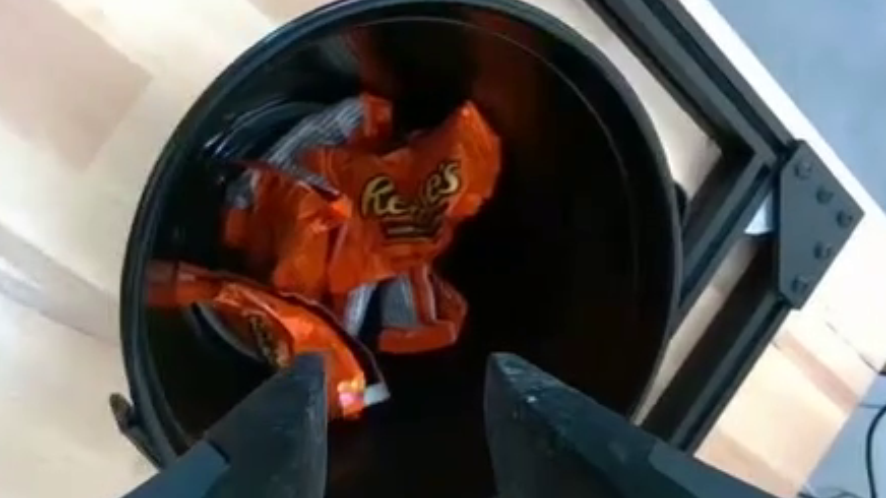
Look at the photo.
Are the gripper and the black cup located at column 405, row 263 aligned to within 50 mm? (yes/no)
Yes.
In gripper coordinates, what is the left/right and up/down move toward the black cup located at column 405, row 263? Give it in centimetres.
0.6 cm to the right, 2.2 cm down.
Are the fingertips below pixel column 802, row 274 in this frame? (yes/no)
Yes.
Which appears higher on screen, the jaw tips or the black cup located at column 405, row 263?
The black cup located at column 405, row 263.
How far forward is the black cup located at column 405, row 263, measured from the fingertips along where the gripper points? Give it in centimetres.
12.7 cm.
